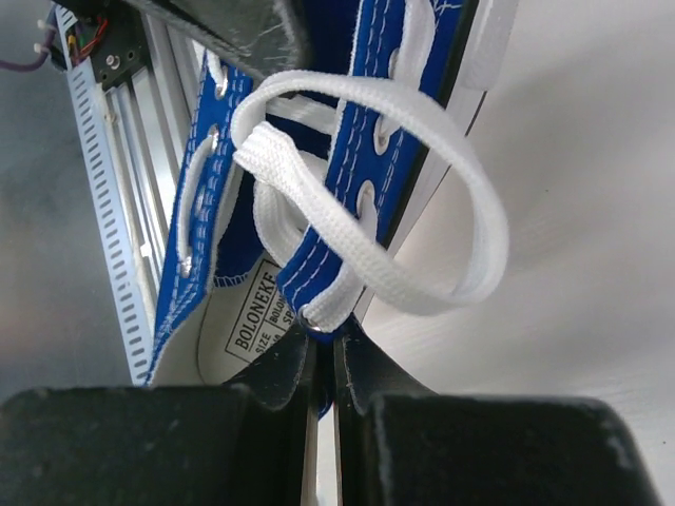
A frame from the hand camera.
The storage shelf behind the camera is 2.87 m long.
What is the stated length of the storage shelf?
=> 2.87 m
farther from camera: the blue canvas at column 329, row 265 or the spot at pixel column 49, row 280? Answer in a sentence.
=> Comparing the spot at pixel column 49, row 280 and the blue canvas at column 329, row 265, the more distant object is the spot at pixel column 49, row 280.
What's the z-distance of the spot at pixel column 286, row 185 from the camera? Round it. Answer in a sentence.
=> The spot at pixel column 286, row 185 lies at roughly 0.09 meters from the camera.
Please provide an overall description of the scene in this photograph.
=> A blue fabric shoe with white laces is seen at close range, with dark gripper fingers at the lower edge of the view. A pale, plain surface lies to the right. On the left are a perforated light-coloured strip, metal rails and some wiring against a grey background.
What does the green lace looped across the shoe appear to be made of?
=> The lace is white, not green; it appears to be woven fabric.
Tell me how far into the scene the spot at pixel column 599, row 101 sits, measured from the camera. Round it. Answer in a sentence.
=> Along the camera's viewing axis, the spot at pixel column 599, row 101 is 0.24 meters out.
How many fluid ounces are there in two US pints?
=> Two US pints contain 32 US fluid ounces.
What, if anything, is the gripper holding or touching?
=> The shoe's edge near a lace eyelet.
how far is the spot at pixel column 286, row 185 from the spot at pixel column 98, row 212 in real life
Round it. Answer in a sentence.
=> The segment joining the spot at pixel column 98, row 212 and the spot at pixel column 286, row 185 has a length of 0.40 meters.
